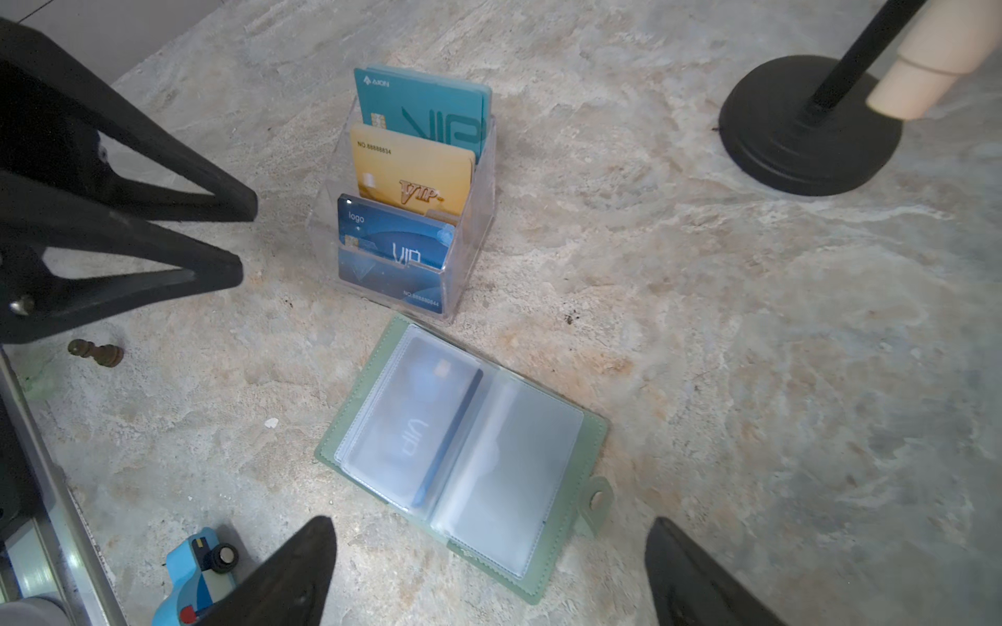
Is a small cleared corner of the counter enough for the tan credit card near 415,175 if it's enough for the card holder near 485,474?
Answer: Yes
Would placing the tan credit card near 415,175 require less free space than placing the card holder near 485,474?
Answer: Yes
